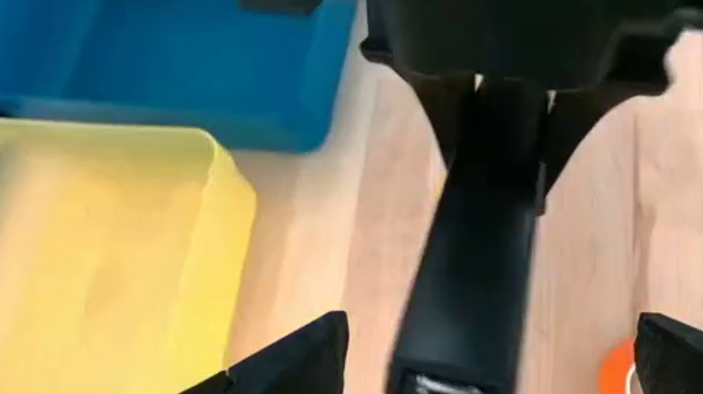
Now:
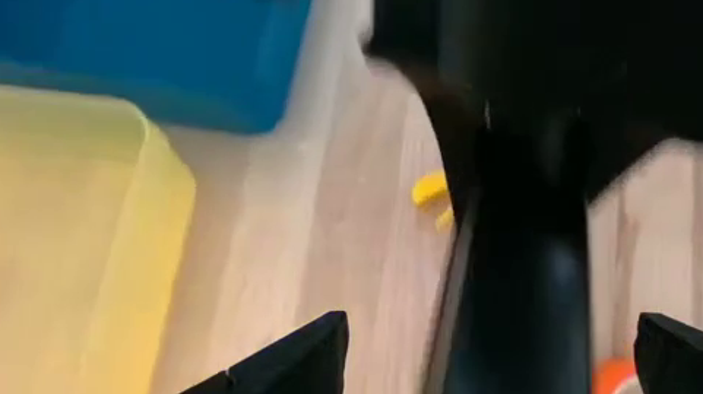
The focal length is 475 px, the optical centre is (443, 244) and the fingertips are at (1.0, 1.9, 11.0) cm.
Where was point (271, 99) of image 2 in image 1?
[315, 120]
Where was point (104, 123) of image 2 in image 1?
[180, 149]
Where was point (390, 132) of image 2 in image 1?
[420, 141]
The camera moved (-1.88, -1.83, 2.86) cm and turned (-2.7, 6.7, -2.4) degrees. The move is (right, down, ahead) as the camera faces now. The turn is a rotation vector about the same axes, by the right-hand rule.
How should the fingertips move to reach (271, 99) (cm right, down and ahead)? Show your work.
Match in image 1: (315, 120)
Lens distortion: small
Without the rotation = (315, 120) rotated by (2.7, -6.7, 2.4) degrees = (257, 84)
Disparity in y = 84 - 99 = -15 px
Pixels from centre = 84 - 244 = -160 px
Depth = (focal length * move down - pixels from centre * move ahead) / disparity = (475 * (-1.83) - (-160) * 2.86) / (-15) = (-869.25 - (-457.6)) / (-15) = -411.65 / (-15) = 27.4 cm
Right of the camera = (x - centre x) * depth / focal length = (271 - 443) * 27.4 / 475 = -9.9 cm
Down from the camera = (y - centre y) * depth / focal length = (99 - 244) * 27.4 / 475 = -8.4 cm
From the fingertips = (right, down, depth) - fingertips = (-9.9, -8.4, 27.4) - (1.0, 1.9, 11.0) = (-10.9, -10.3, 16.4) cm
If I closed now, would that point be between the fingertips? no
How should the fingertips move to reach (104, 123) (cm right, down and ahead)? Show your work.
Match in image 1: (180, 149)
Lens distortion: small
Without the rotation = (180, 149) rotated by (2.7, -6.7, 2.4) degrees = (104, 104)
Disparity in y = 104 - 123 = -19 px
Pixels from centre = 104 - 244 = -140 px
Depth = (focal length * move down - pixels from centre * move ahead) / disparity = (475 * (-1.83) - (-140) * 2.86) / (-19) = (-869.25 - (-400.4)) / (-19) = -468.85 / (-19) = 24.7 cm
Right of the camera: about -17.9 cm
Down from the camera: about -6.4 cm
From the fingertips = (right, down, depth) - fingertips = (-17.9, -6.4, 24.7) - (1.0, 1.9, 11.0) = (-18.9, -8.3, 13.7) cm
If I closed now, would that point be between the fingertips? no
